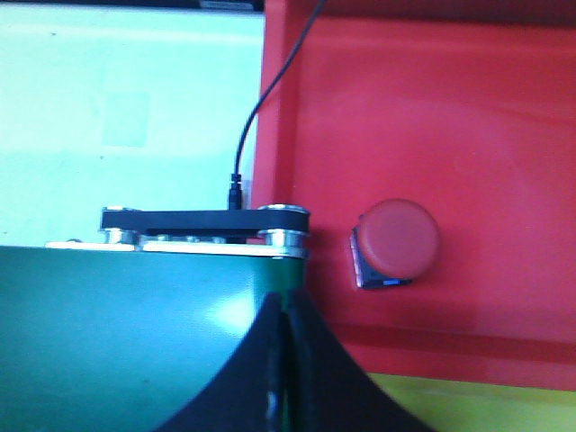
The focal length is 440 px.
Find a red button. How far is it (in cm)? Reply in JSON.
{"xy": [399, 236], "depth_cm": 20.5}
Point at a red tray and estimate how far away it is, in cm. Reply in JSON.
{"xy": [446, 116], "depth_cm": 29.9}
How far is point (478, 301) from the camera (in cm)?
27.2
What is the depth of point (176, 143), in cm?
30.7
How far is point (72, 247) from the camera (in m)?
0.218
